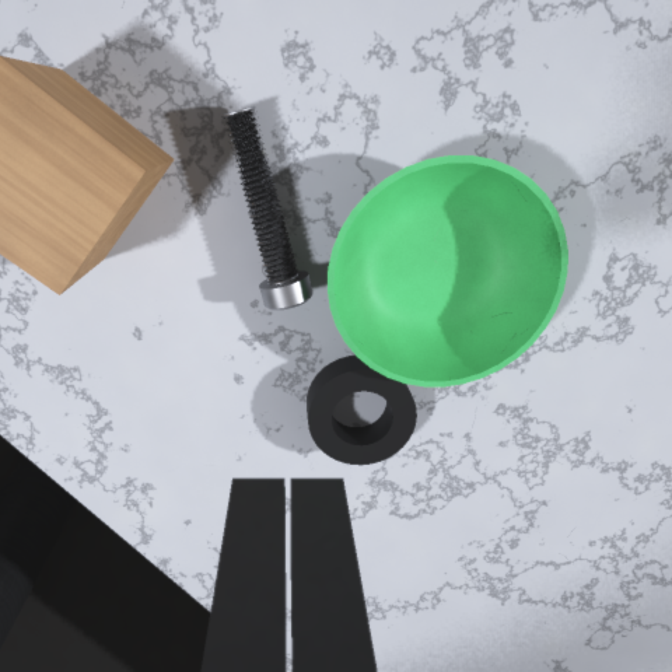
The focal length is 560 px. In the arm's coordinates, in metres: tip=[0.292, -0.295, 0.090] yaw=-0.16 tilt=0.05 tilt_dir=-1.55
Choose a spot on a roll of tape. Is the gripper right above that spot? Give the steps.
Roll of tape: pixel (366, 437)
Going straight down, the gripper lands at: (283, 297)
Gap right in the picture ≈ 0.044 m
Gap up in the picture ≈ -0.084 m
Picture right, in the arm's axes = (cos(yaw), sin(yaw)) = (cos(-0.16), sin(-0.16)) = (0.987, -0.159)
Picture up, in the arm's axes = (-sin(yaw), cos(yaw)) = (0.159, 0.987)
Move = gap right × picture right + gap up × picture up = 0.044 × (0.987, -0.159) + (-0.084) × (0.159, 0.987) = (0.030, -0.090) m
Goal = tip + move = (0.292, -0.295) + (0.030, -0.090) = (0.322, -0.385) m
Length of the move = √(0.030² + (-0.090)²) = 0.095 m
Lined up (within 0.02 m)? 0.095 ≥ 0.02, so no
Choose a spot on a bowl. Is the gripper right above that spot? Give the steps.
Bowl: pixel (447, 270)
Going straight down, the gripper lands at: (283, 297)
Gap right in the picture ≈ 0.082 m
Gap up in the picture ≈ 0.005 m
Picture right, in the arm's axes = (cos(yaw), sin(yaw)) = (cos(-0.16), sin(-0.16)) = (0.987, -0.159)
Picture up, in the arm's axes = (-sin(yaw), cos(yaw)) = (0.159, 0.987)
Move = gap right × picture right + gap up × picture up = 0.082 × (0.987, -0.159) + 0.005 × (0.159, 0.987) = (0.082, -0.008) m
Goal = tip + move = (0.292, -0.295) + (0.082, -0.008) = (0.374, -0.303) m
Length of the move = √(0.082² + (-0.008)²) = 0.082 m
Lined up (within 0.02 m)? 0.082 ≥ 0.02, so no
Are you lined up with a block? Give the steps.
Block: pixel (44, 172)
Going straight down, the gripper lands at: (283, 297)
Gap right in the picture ≈ -0.088 m
Gap up in the picture ≈ 0.061 m
Picture right, in the arm's axes = (cos(yaw), sin(yaw)) = (cos(-0.16), sin(-0.16)) = (0.987, -0.159)
Picture up, in the arm's axes = (-sin(yaw), cos(yaw)) = (0.159, 0.987)
Move = gap right × picture right + gap up × picture up = -0.088 × (0.987, -0.159) + 0.061 × (0.159, 0.987) = (-0.077, 0.074) m
Goal = tip + move = (0.292, -0.295) + (-0.077, 0.074) = (0.215, -0.221) m
Length of the move = √((-0.077)² + 0.074²) = 0.107 m
Lined up (within 0.02 m)? 0.107 ≥ 0.02, so no
